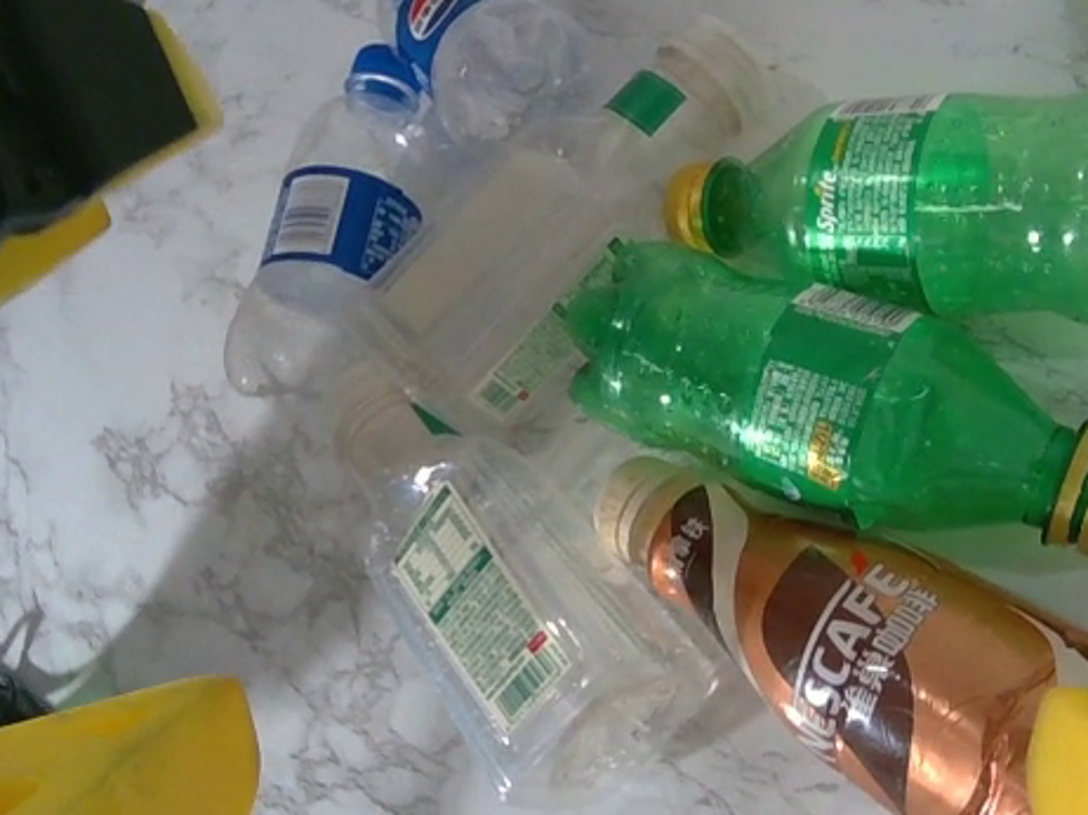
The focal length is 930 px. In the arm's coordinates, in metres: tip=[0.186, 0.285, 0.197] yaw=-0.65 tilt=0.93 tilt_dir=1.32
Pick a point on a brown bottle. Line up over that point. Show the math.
Brown bottle: at (898, 674)
Going straight down, the gripper lands at: (912, 752)
Offset right in the picture ≈ -0.002 m
Offset up in the picture ≈ 0.016 m
Picture right, in the arm's axes = (cos(yaw), sin(yaw)) = (cos(-0.65), sin(-0.65)) = (0.796, -0.605)
Picture up, in the arm's axes = (-sin(yaw), cos(yaw)) = (0.605, 0.796)
Move = offset right × picture right + offset up × picture up = -0.002 × (0.796, -0.605) + 0.016 × (0.605, 0.796) = (0.008, 0.014) m
New position = tip + move = (0.186, 0.285) + (0.008, 0.014) = (0.194, 0.299) m
Distance to move = √(0.008² + 0.014²) = 0.016 m
Lined up to begin with (within 0.02 m)? 0.016 < 0.02, so yes
